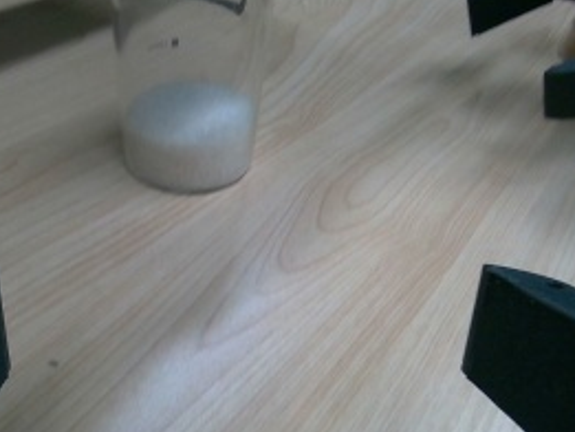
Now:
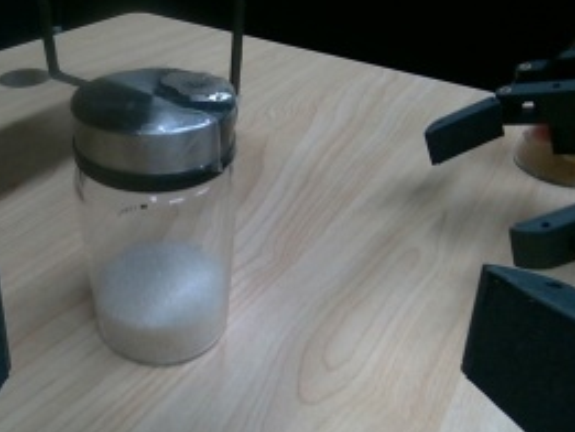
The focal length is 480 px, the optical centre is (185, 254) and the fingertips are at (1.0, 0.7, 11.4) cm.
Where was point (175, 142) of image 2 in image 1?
out of view
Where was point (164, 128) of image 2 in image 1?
out of view
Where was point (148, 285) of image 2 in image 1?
[176, 112]
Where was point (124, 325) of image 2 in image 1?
[150, 144]
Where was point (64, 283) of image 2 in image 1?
[94, 125]
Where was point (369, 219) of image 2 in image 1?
[399, 93]
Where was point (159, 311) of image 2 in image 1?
[186, 132]
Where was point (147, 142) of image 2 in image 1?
out of view
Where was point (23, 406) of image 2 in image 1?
[50, 217]
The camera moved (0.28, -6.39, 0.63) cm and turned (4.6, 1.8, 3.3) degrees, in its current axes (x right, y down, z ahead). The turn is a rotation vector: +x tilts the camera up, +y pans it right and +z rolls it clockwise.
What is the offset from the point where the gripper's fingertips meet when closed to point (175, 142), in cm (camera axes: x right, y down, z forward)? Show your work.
Same point in image 1: out of view, so can't triangulate
Depth ≈ 15.7 cm
Right of the camera = (x − centre x) × depth ÷ focal length = (175 − 185) × 15.7 ÷ 480 = -0.3 cm
Down from the camera = (y − centre y) × depth ÷ focal length = (142 − 254) × 15.7 ÷ 480 = -3.7 cm
From the fingertips = (right, down, depth) − fingertips = (-0.3, -3.7, 15.7) − (1.0, 0.7, 11.4) = (-1.3, -4.4, 4.3) cm
Between the fingers? no
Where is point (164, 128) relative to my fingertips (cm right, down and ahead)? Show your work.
Same point in image 1: out of view, so can't triangulate
Depth ≈ 15.5 cm
Right of the camera = (x − centre x) × depth ÷ focal length = (164 − 185) × 15.5 ÷ 480 = -0.7 cm
Down from the camera = (y − centre y) × depth ÷ focal length = (128 − 254) × 15.5 ÷ 480 = -4.1 cm
From the fingertips = (right, down, depth) − fingertips = (-0.7, -4.1, 15.5) − (1.0, 0.7, 11.4) = (-1.7, -4.8, 4.1) cm
Between the fingers? no
